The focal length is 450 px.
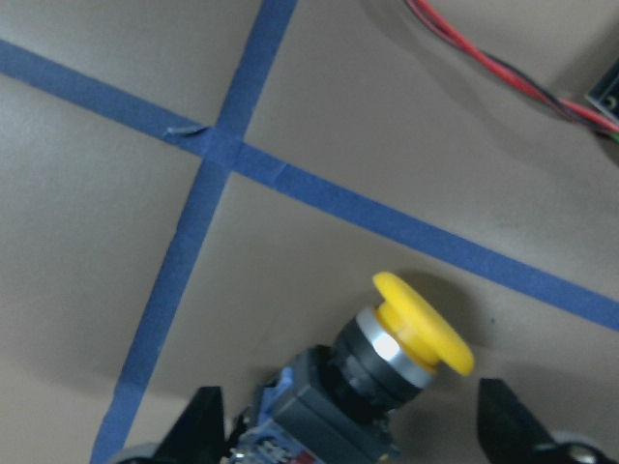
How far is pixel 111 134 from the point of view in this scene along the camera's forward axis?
0.487 feet

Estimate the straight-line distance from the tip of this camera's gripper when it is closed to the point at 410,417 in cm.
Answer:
2.5

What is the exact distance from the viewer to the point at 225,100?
149 mm

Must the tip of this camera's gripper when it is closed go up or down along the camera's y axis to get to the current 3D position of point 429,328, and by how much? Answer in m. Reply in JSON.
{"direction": "up", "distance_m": 0.032}

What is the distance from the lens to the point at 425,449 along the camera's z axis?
165 millimetres

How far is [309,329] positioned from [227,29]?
10.4 cm

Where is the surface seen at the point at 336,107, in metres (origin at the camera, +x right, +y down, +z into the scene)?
(0.008, -0.042, 0.150)

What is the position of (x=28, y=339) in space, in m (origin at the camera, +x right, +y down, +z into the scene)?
(-0.099, 0.037, 0.156)

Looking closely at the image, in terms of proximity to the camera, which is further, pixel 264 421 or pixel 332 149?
pixel 332 149

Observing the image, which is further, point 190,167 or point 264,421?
point 190,167

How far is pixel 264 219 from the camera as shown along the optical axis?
6.04 inches

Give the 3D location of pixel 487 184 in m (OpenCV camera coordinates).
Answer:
(0.060, -0.017, 0.154)

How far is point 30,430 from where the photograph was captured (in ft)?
0.523

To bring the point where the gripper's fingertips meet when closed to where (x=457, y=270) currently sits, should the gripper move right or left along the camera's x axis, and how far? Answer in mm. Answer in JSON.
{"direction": "right", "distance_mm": 39}

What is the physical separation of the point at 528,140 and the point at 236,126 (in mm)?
99

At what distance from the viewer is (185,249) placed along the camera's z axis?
154 mm

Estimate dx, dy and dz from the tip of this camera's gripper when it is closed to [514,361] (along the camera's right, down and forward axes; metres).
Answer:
(0.061, -0.011, 0.002)

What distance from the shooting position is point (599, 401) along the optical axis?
0.165 meters

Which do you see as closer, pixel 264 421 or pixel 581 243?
pixel 264 421

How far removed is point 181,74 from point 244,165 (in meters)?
0.036

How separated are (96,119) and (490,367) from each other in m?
0.162

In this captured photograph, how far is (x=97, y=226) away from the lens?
152 millimetres

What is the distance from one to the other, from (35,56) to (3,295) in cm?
8.1

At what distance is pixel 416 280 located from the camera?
0.517ft

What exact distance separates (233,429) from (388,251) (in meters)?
0.076
